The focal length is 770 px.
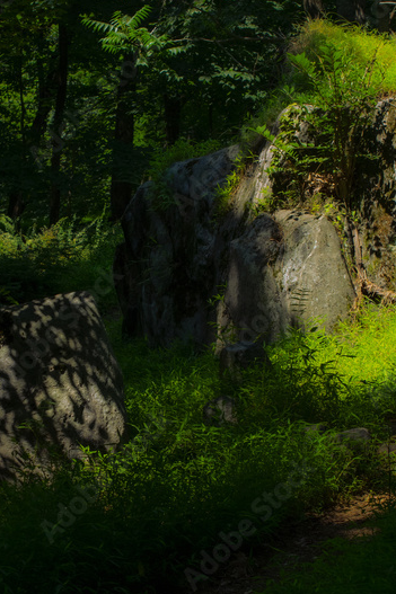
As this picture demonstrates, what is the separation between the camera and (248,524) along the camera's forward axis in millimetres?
5711

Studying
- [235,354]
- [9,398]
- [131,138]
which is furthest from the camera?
[131,138]

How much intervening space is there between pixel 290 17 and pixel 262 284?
10.1 m

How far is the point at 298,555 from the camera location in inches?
214

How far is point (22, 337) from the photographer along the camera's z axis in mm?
7007

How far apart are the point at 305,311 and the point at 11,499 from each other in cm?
477

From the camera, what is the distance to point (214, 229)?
1173 cm

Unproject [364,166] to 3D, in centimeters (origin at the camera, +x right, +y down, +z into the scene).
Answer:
(216, -169, 1024)

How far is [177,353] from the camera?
11465mm

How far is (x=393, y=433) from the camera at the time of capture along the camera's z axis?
7.12 metres

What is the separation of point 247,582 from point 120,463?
1.66 meters

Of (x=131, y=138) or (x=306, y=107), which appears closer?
(x=306, y=107)

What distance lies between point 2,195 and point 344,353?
1497cm

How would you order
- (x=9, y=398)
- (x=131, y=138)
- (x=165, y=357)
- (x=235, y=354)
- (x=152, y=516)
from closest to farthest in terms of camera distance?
(x=152, y=516)
(x=9, y=398)
(x=235, y=354)
(x=165, y=357)
(x=131, y=138)

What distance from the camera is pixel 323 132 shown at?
10.3m

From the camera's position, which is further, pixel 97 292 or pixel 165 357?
pixel 97 292

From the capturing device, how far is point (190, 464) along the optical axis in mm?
6456

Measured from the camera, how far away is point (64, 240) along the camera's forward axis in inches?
744

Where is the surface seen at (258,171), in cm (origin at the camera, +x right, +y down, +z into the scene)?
(85, -177, 1110)

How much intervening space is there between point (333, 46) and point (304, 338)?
4.03 meters

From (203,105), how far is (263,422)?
51.1 feet

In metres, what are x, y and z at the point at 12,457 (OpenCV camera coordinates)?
(-1.61, 1.39, 6.56)

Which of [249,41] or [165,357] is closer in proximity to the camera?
[165,357]
